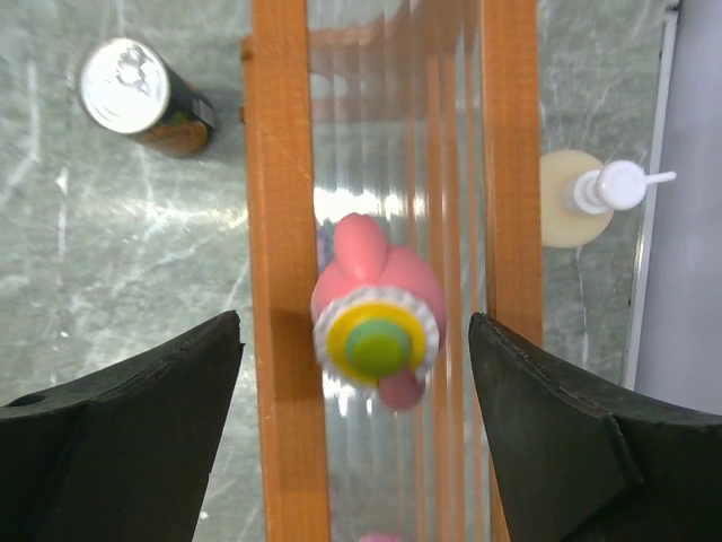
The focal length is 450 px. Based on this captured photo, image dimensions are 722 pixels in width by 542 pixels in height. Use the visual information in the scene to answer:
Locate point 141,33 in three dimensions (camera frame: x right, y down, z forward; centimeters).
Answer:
(-23.4, -24.1, 44.9)

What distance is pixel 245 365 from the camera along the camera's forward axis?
46.6 cm

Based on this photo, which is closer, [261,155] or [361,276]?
[361,276]

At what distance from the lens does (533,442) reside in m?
0.090

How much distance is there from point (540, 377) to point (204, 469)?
0.294 feet

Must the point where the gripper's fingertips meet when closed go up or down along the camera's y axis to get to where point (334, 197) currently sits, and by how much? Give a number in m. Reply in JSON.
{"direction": "up", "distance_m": 0.047}

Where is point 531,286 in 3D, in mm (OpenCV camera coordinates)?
(61, 6, 168)

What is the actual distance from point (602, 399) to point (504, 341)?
3.6 cm

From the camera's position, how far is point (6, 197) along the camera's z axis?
46.0 cm

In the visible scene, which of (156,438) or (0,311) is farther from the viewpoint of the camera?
(0,311)

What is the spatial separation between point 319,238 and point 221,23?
15.23 inches

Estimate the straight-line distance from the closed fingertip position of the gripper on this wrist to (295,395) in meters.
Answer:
0.041

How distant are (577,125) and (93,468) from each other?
48.9 centimetres

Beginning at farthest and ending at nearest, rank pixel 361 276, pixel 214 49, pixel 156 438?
1. pixel 214 49
2. pixel 361 276
3. pixel 156 438

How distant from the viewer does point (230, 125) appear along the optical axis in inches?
17.82

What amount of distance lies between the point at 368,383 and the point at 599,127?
443 mm

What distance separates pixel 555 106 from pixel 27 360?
24.19 inches

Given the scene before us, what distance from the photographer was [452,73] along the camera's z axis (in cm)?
17.3

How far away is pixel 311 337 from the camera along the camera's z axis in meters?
0.166

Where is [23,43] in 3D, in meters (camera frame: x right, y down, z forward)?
(-0.356, -0.232, 0.451)

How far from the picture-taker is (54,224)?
1.512 feet

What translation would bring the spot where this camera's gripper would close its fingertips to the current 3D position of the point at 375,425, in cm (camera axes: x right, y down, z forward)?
(0.7, 4.4, 2.8)

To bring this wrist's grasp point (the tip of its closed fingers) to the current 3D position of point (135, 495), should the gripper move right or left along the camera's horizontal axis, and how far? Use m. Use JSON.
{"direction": "left", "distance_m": 0.039}

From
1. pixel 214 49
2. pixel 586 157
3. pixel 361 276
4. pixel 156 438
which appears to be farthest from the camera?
pixel 214 49

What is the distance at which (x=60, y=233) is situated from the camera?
18.16 inches

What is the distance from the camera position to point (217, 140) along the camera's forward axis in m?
0.454

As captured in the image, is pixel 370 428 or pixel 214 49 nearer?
pixel 370 428
